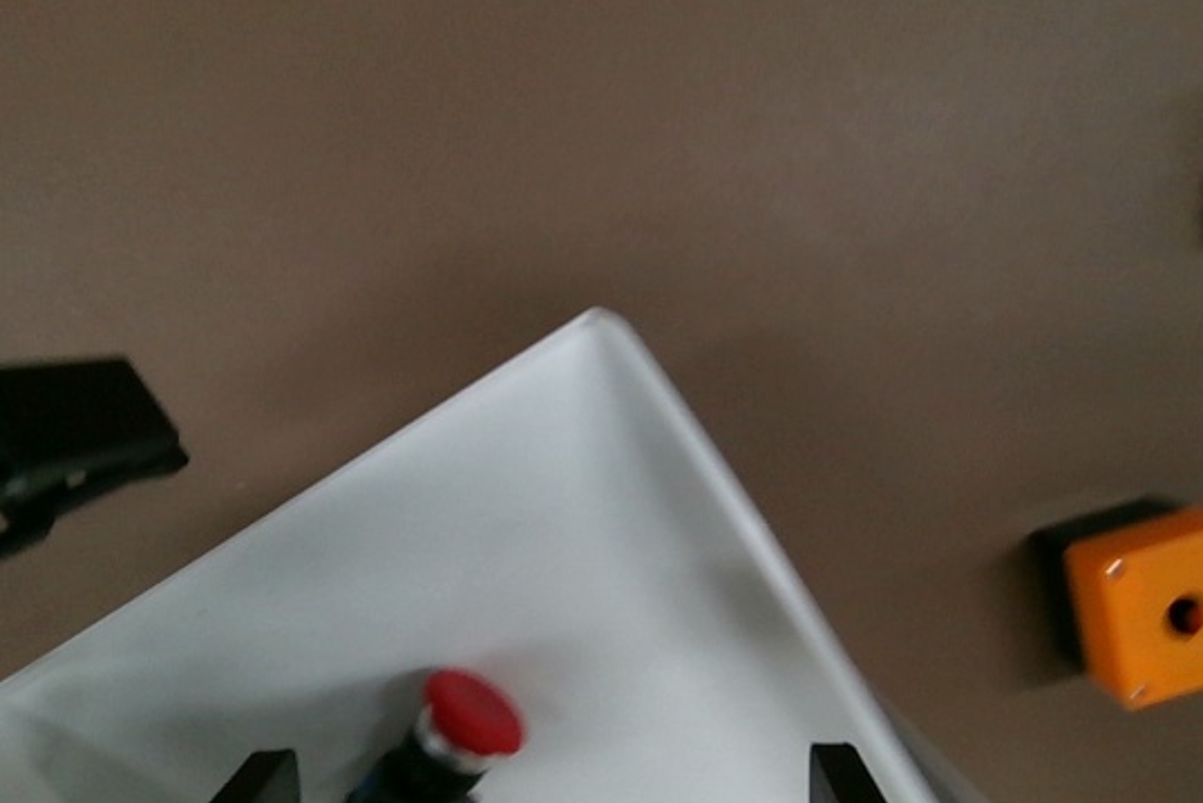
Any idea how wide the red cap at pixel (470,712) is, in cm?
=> 2.6 centimetres
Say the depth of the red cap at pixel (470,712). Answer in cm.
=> 30.0 centimetres
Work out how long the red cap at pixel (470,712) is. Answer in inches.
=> 1.5 inches
